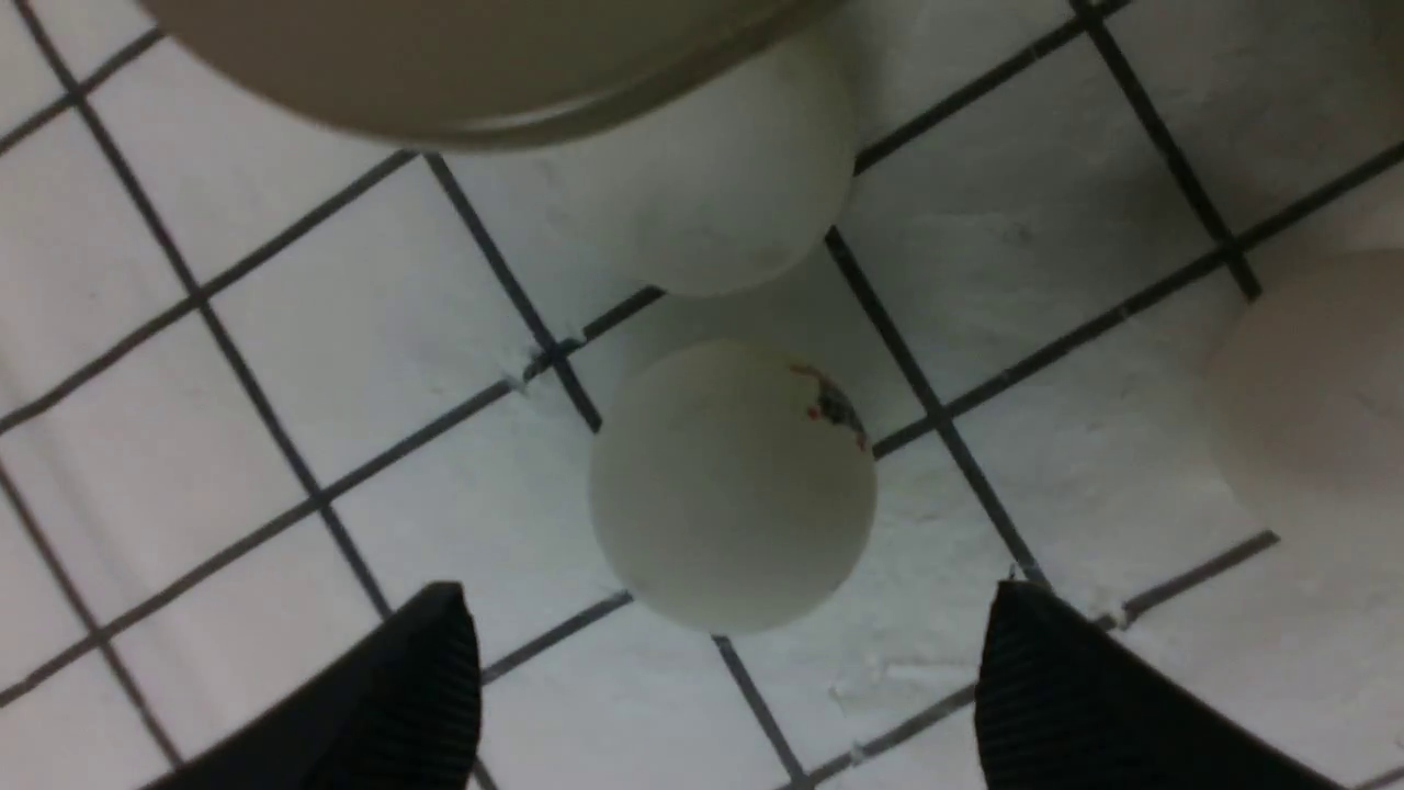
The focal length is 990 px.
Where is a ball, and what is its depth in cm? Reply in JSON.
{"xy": [733, 478], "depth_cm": 11.6}
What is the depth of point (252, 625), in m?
0.16
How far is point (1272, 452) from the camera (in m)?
0.14
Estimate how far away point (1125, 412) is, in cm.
14.6
